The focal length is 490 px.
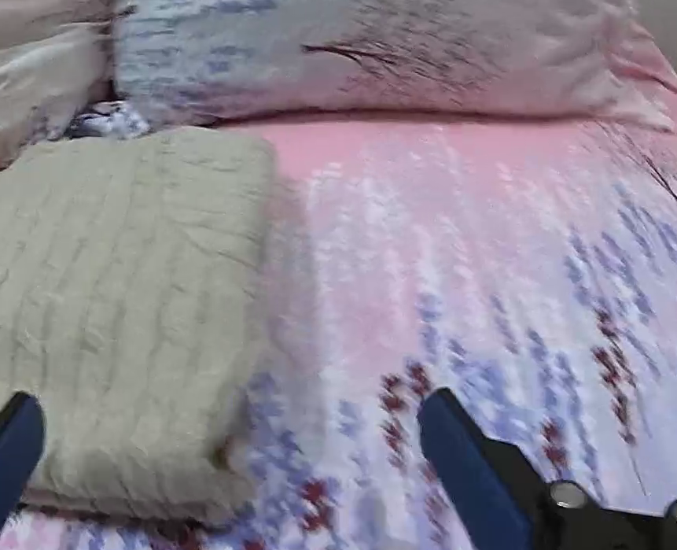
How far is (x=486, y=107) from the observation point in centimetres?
32.8

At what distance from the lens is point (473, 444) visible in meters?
0.09

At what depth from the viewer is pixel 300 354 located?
0.19 metres

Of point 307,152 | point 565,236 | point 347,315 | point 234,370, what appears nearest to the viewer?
point 234,370

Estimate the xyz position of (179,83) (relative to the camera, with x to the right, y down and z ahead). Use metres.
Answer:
(-0.106, -0.133, 0.304)

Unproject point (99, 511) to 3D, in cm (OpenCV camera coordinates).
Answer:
(-7.4, 7.8, 12.9)

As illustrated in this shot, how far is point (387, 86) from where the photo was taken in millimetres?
313

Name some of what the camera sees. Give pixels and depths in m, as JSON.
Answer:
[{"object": "beige knit garment", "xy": [48, 320], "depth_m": 0.138}, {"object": "bed", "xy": [512, 304], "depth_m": 0.205}]

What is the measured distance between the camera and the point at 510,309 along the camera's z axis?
204 mm

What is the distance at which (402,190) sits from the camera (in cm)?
27.0

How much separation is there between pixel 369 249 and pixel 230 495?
0.14 m

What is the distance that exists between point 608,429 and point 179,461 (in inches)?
5.97

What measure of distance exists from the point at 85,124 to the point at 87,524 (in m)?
0.30

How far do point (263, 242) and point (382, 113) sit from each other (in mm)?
208

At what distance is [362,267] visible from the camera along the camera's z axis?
0.22 m

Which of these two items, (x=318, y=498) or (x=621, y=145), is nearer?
(x=318, y=498)

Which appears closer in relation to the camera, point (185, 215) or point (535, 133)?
point (185, 215)

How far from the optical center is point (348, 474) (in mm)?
150
